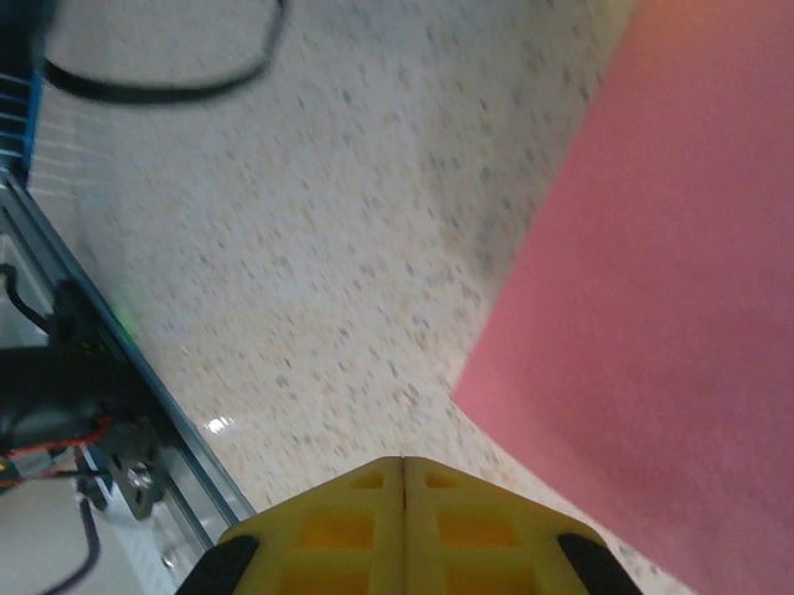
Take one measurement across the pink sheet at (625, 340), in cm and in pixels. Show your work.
Actual size ~ 13.2 cm
Edge pixels: (625, 40), (625, 538)
Size in the image = 538 - 40 = 498 px
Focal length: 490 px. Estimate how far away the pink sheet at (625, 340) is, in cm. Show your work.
Depth = focal length * actual size / size in the image = 490 * 13.2 / 498 = 13.0 cm
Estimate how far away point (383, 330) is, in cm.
18.1
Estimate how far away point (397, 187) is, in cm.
17.6
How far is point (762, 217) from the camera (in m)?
0.109
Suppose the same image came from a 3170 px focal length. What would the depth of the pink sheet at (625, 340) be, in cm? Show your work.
Depth = focal length * actual size / size in the image = 3170 * 13.2 / 498 = 84.0 cm
